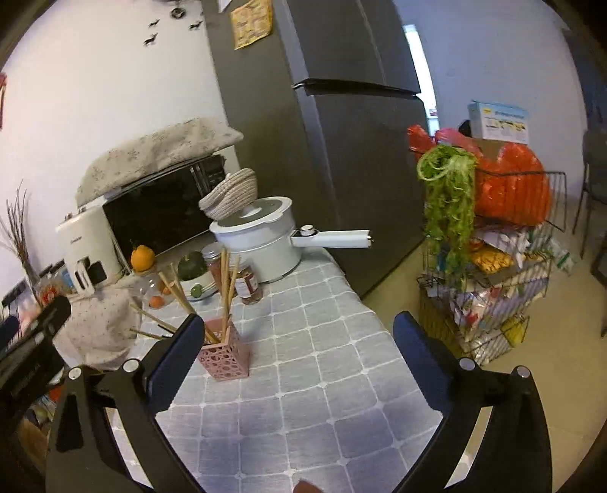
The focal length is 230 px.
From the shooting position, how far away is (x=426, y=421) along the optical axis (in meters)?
0.219

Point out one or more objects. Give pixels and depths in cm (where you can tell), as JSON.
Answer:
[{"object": "fridge", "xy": [341, 133], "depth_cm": 63.1}, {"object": "cloth", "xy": [322, 360], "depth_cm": 37.8}, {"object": "wire rack", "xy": [489, 273]}, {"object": "long handle", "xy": [338, 239], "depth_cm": 55.4}, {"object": "holder", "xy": [224, 355], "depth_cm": 34.6}]

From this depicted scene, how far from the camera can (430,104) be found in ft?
6.493

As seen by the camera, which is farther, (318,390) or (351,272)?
(351,272)

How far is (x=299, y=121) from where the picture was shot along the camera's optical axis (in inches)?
24.86

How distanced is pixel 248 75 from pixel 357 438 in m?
1.066

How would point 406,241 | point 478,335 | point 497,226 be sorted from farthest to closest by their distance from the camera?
point 406,241 → point 478,335 → point 497,226

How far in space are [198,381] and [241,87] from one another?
100.7 centimetres

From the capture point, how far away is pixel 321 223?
784mm

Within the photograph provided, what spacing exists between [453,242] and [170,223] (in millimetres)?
783

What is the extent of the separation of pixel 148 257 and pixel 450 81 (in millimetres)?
2986

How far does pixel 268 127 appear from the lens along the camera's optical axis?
761 millimetres

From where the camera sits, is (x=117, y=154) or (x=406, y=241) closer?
(x=117, y=154)

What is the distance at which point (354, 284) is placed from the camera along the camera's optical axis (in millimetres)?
858

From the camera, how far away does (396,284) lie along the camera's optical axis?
0.966 meters

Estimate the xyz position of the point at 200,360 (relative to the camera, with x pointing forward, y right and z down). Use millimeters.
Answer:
(346, -170, 189)

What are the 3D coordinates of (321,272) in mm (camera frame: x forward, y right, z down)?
(620, 60, 57)

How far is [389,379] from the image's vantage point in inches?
12.07
